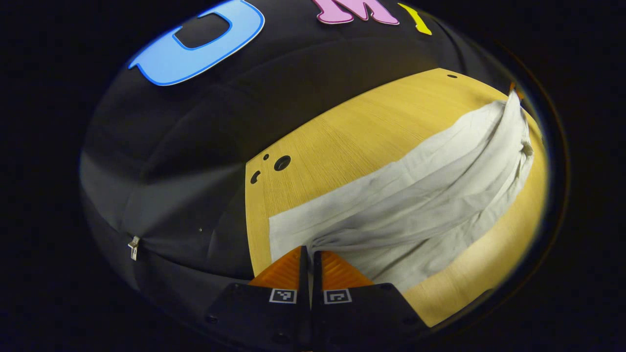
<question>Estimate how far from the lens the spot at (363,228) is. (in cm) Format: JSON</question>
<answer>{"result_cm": 14.5}</answer>
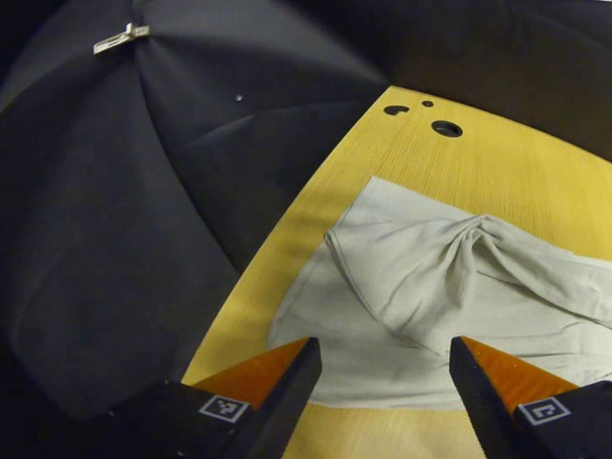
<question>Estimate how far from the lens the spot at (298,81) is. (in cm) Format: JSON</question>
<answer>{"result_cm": 48.8}</answer>
